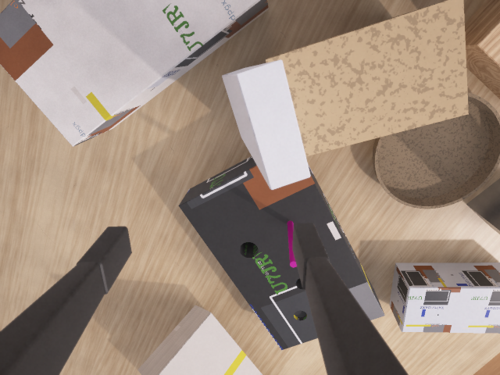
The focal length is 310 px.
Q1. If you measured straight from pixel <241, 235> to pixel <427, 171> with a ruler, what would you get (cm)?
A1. 15.5

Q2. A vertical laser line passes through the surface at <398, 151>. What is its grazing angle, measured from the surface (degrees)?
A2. 90

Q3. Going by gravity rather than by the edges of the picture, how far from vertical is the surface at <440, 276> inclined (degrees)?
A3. 0

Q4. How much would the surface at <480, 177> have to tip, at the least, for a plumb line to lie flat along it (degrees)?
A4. 7

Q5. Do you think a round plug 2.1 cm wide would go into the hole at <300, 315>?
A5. no

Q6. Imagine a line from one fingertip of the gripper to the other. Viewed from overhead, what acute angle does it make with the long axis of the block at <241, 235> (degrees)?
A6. 61

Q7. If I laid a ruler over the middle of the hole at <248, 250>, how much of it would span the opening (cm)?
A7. 1.5

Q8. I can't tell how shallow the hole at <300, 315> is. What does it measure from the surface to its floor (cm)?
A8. 0.4

